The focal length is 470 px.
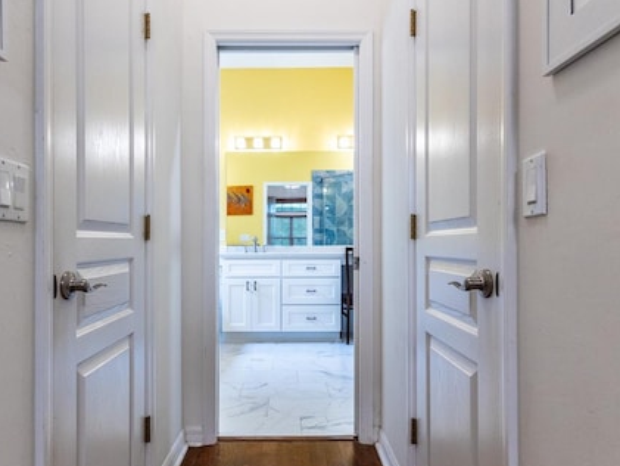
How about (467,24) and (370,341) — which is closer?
(467,24)

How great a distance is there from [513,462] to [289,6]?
2239mm

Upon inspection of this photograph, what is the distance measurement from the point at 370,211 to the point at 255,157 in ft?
10.2

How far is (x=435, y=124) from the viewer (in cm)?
151

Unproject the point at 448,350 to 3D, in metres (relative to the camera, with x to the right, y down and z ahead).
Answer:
(0.40, 0.34, 1.38)

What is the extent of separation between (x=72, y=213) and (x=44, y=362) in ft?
1.19

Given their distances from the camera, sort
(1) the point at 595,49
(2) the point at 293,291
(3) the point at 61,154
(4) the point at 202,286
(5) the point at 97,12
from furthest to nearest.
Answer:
1. (2) the point at 293,291
2. (4) the point at 202,286
3. (5) the point at 97,12
4. (3) the point at 61,154
5. (1) the point at 595,49

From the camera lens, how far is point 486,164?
1.14m

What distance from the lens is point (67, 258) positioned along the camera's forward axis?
3.60 ft

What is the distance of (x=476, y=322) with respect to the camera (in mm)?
1189

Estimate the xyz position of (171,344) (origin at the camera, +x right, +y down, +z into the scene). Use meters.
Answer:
(-0.62, 0.50, 2.06)

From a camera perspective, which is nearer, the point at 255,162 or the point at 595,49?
the point at 595,49

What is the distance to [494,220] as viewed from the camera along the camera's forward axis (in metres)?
1.09

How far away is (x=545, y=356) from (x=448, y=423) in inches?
22.5

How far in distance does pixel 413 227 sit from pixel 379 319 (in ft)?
2.55

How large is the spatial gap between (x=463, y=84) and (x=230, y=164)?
420 cm

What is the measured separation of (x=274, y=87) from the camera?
5.20 m

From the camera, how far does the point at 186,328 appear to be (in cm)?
228

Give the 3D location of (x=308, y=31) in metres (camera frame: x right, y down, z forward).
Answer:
(-0.01, -1.00, 2.42)

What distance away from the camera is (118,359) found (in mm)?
1404

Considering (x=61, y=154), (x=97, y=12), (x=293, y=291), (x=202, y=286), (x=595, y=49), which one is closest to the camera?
(x=595, y=49)

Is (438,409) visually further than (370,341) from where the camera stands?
No

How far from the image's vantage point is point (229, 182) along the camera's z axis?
5.26m
